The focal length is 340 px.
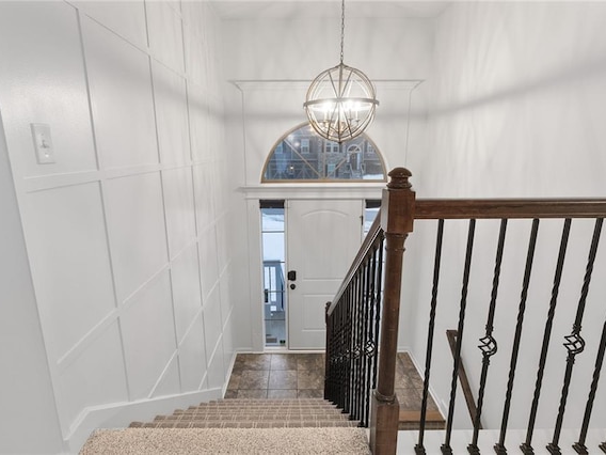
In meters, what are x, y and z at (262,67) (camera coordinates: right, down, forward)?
(-0.45, -1.78, 3.80)

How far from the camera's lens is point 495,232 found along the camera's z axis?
8.20ft

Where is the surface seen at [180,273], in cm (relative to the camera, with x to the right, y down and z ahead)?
(-87, 33, 243)

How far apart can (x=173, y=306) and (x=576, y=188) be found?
2.46 m

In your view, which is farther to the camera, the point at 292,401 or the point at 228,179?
the point at 228,179

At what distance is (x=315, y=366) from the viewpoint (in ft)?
14.4

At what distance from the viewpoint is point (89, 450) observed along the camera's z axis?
1.27 meters

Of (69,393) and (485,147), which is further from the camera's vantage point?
(485,147)

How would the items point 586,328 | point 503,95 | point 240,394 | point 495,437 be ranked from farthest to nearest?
1. point 240,394
2. point 503,95
3. point 586,328
4. point 495,437

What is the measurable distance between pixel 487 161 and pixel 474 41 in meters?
1.07

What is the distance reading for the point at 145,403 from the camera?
184cm

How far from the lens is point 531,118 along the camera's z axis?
2.14 m

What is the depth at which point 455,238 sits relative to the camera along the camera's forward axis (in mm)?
3258

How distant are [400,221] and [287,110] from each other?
131 inches

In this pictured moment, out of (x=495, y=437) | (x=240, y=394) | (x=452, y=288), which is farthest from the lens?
(x=240, y=394)

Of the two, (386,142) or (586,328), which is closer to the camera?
(586,328)

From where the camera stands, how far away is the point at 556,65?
194 centimetres

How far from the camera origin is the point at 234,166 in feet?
13.3

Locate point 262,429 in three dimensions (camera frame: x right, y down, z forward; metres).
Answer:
(-0.15, 0.76, 1.29)

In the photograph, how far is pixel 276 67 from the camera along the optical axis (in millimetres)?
3805

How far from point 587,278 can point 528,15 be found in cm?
195

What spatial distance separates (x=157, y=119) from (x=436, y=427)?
3.63 meters

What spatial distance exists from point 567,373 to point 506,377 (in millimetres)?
1461
